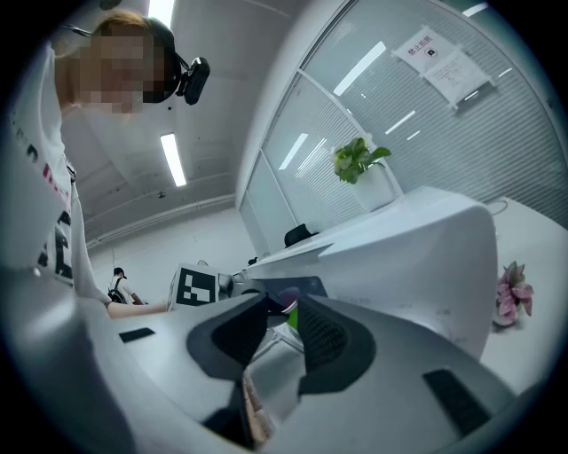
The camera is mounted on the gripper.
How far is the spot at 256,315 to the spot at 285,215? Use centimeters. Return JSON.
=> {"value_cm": 169.1}
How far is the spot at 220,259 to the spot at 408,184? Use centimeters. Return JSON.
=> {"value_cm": 363.0}
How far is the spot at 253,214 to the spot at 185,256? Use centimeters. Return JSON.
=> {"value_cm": 210.3}
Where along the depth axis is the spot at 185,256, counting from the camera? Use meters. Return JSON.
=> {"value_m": 2.856}
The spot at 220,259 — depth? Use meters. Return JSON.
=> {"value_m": 3.129}
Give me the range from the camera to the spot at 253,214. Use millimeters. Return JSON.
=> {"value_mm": 2720}
